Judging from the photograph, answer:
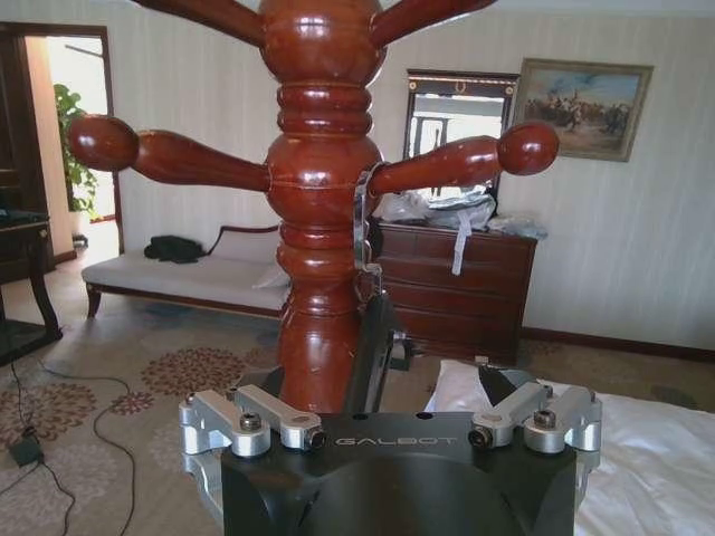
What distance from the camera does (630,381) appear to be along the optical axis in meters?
2.95

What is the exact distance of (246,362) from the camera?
279.2 cm

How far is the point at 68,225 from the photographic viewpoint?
15.098ft

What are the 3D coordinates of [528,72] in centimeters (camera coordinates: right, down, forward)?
(116.1, -138.4, 298.8)

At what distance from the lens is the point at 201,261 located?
3484 mm

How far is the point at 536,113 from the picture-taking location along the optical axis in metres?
3.02

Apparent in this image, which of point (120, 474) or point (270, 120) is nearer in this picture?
point (120, 474)

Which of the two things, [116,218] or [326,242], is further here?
[116,218]

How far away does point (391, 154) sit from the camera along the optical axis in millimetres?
3235

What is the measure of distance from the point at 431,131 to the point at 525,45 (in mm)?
828

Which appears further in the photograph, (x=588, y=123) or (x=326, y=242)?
(x=588, y=123)

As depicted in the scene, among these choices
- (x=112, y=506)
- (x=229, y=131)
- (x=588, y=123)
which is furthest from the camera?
(x=229, y=131)

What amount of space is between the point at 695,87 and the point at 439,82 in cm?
165.8

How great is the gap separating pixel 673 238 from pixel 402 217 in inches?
77.37

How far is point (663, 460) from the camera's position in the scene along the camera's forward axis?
1195 mm

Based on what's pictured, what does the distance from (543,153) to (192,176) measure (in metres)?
0.20

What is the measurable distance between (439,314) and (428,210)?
71.9 cm

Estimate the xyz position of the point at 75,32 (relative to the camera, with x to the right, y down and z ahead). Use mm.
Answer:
(-2255, -1921, 3468)

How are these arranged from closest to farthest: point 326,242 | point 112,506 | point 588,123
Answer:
point 326,242 → point 112,506 → point 588,123

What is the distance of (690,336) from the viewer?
328.5 cm

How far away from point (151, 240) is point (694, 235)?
414.3 centimetres

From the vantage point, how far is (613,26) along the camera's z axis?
284.8 cm

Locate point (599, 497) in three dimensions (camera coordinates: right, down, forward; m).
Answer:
(0.571, 0.531, 1.038)
